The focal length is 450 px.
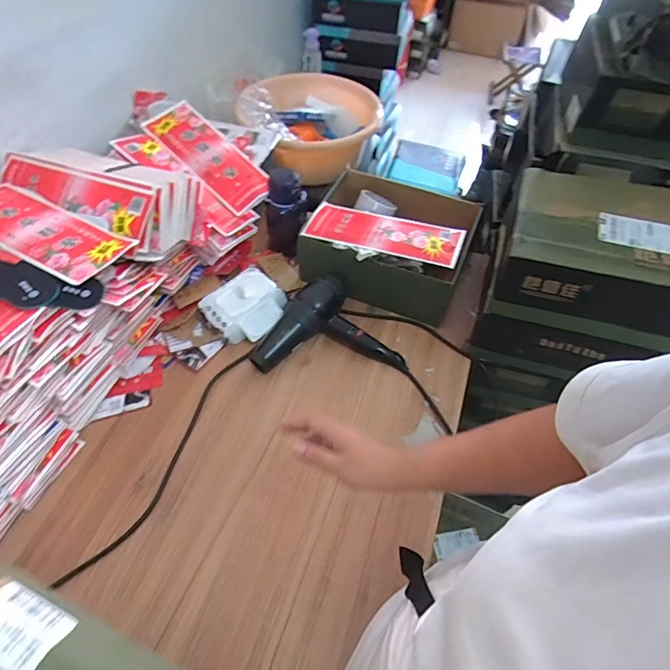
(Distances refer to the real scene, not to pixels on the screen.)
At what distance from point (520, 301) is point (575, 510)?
512 mm

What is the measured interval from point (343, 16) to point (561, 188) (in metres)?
1.334

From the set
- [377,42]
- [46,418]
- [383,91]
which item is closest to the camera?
[46,418]

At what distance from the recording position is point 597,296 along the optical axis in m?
0.669

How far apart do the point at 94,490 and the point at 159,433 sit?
4.93 inches

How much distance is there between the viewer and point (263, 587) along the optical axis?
620 millimetres

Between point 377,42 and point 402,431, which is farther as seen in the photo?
point 377,42

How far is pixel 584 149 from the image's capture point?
0.830m

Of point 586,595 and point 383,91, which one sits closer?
point 586,595

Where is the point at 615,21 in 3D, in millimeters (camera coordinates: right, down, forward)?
(420, -469, 667)

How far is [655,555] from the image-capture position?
8.00 inches

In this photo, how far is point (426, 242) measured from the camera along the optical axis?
0.845m

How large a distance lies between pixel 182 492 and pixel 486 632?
0.569m

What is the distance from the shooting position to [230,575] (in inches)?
24.64

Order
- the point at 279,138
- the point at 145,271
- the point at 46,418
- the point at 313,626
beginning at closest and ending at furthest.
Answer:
the point at 313,626 < the point at 46,418 < the point at 145,271 < the point at 279,138

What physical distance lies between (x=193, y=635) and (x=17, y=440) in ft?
1.200

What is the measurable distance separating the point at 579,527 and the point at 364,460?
24.3 cm

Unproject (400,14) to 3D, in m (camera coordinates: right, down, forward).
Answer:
(0.251, -1.225, 1.703)

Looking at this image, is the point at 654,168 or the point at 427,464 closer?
the point at 427,464

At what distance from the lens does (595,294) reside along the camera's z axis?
666 millimetres

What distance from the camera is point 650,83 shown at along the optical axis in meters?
0.725

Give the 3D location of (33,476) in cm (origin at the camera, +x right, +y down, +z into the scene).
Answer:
(-46.0, 21.6, 68.0)

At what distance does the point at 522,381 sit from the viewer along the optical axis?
2.904 ft
